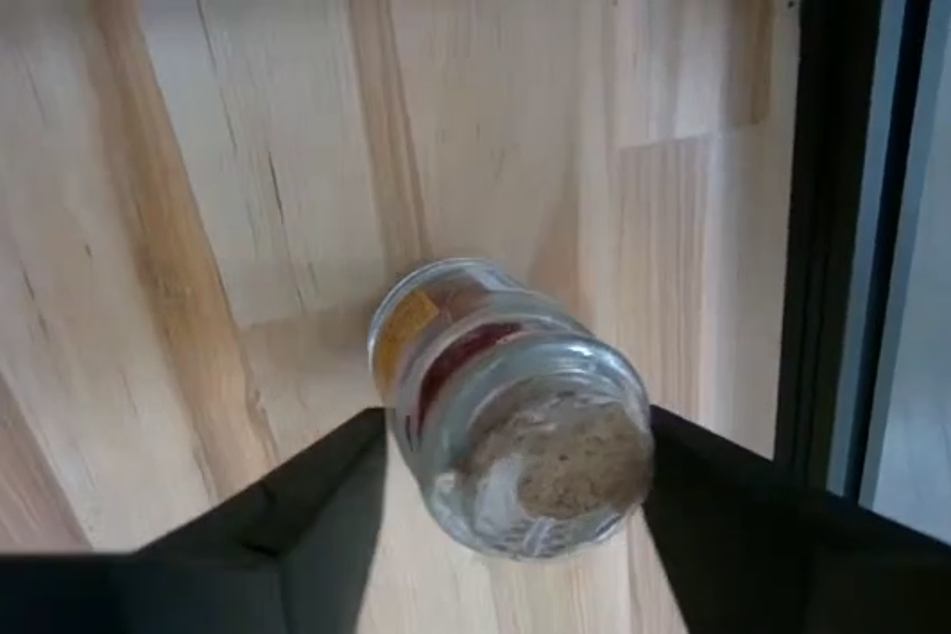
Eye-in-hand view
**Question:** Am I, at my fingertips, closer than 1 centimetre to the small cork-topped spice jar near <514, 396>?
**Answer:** no

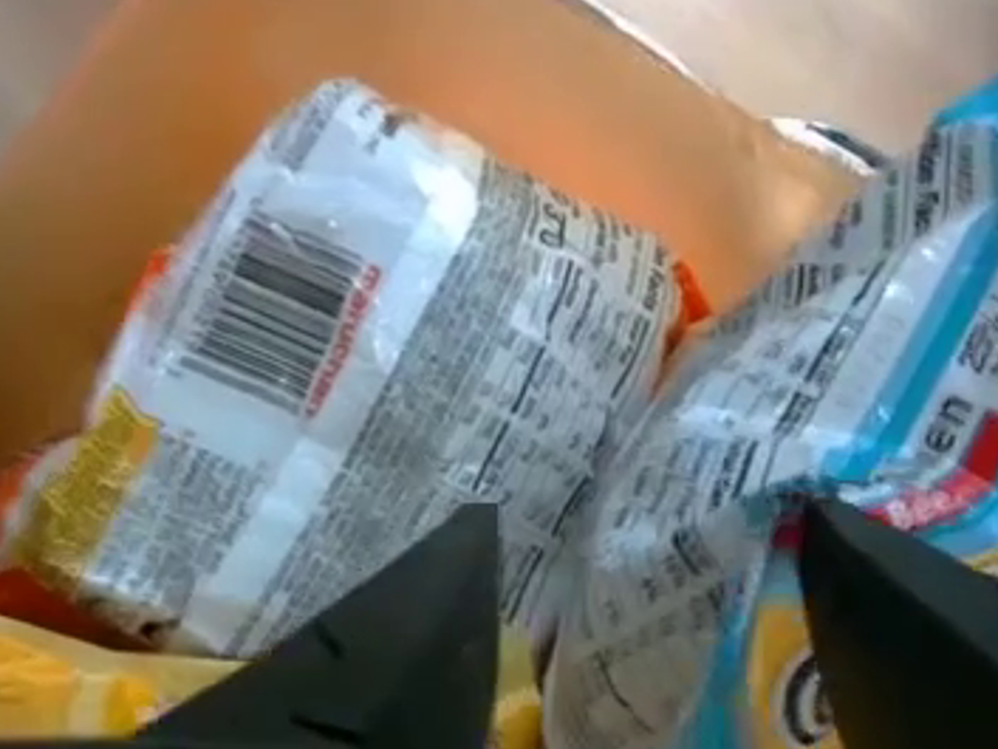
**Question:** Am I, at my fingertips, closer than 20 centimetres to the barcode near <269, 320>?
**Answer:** yes

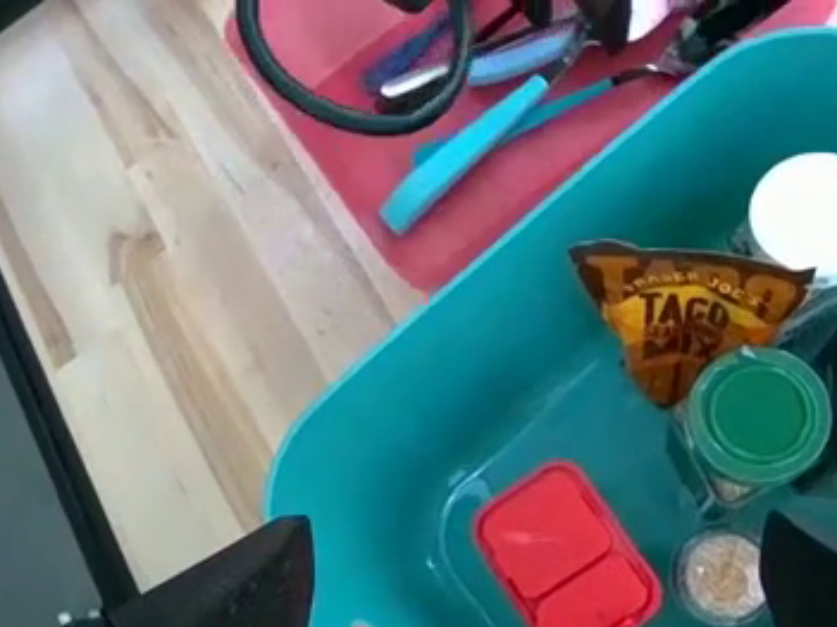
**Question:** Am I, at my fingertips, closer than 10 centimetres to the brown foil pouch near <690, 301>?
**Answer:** no

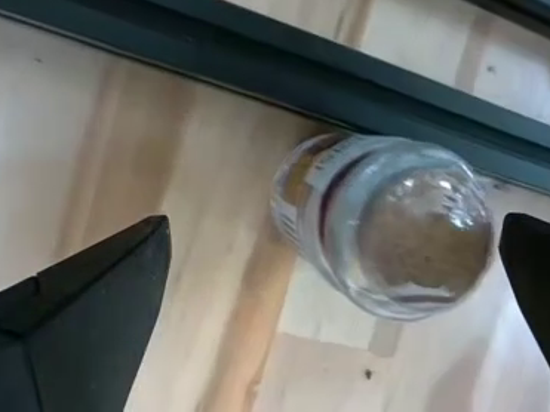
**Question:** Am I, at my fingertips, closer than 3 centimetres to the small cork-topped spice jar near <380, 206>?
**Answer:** yes

